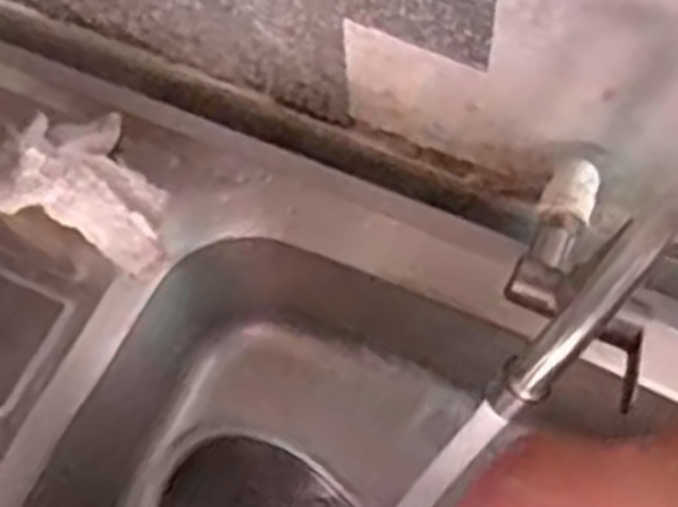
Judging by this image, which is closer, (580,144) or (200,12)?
(580,144)

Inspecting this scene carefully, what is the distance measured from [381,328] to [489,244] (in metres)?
0.134

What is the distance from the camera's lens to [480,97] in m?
0.638

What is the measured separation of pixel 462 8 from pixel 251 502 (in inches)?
12.35

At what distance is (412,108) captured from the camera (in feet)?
2.254

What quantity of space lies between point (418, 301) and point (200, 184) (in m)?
0.172

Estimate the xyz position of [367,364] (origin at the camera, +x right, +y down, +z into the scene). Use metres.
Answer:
(0.022, 0.087, 0.847)

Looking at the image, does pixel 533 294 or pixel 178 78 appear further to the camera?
pixel 178 78

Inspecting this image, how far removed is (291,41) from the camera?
2.249 feet

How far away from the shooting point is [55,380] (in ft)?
2.303

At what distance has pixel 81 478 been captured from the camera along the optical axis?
81.1 cm

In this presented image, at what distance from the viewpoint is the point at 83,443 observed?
0.813 m

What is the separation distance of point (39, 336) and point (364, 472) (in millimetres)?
276

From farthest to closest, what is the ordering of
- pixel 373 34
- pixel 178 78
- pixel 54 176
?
1. pixel 178 78
2. pixel 54 176
3. pixel 373 34

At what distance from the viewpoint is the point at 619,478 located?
50.0cm

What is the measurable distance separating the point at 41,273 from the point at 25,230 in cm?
3.6

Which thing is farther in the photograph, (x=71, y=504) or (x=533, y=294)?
(x=71, y=504)

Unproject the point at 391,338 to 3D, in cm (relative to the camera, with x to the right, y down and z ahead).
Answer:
(4.0, 6.5, 81.8)

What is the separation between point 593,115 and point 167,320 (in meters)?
0.367

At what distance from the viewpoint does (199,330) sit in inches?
32.49

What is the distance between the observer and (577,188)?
62.9 cm

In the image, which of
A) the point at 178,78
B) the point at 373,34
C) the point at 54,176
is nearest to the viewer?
the point at 373,34

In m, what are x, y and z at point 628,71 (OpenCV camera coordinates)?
(0.153, -0.096, 0.562)
